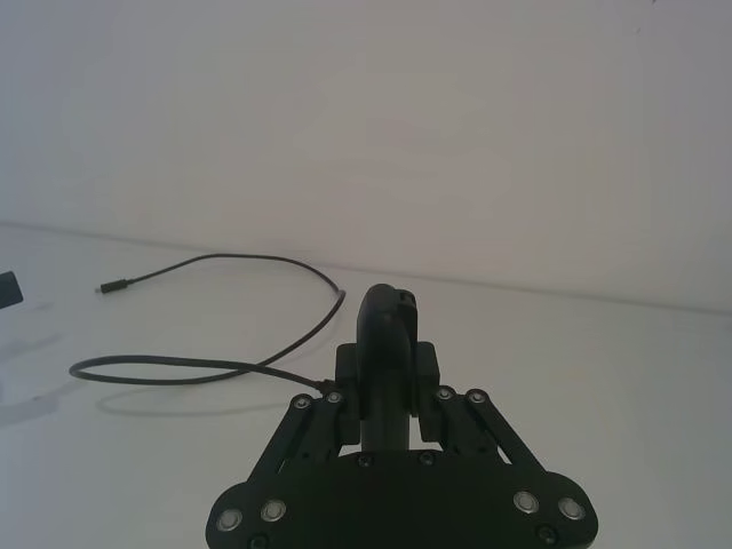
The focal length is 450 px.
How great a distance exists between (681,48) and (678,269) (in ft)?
0.767

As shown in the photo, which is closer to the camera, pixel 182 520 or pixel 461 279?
pixel 182 520

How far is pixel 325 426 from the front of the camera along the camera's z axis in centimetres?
13.9

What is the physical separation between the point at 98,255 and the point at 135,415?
29.8 centimetres

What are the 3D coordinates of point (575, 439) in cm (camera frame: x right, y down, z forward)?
(16.5, 13.1, 35.4)

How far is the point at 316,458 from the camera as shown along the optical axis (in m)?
0.126

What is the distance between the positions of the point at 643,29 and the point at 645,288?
278 mm

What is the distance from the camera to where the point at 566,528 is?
0.313 feet

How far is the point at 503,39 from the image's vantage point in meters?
0.418

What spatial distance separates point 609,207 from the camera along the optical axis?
1.584ft

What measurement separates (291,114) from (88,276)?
302 millimetres

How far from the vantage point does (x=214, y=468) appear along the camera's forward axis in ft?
1.050

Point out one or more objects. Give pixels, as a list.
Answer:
- data cable [228,255]

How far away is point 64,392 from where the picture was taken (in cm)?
37.1

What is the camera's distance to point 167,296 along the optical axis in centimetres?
49.4

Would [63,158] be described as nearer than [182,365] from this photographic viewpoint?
No

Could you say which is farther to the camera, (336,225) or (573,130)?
(336,225)

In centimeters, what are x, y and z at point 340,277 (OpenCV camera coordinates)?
(-3.4, 0.3, 54.5)
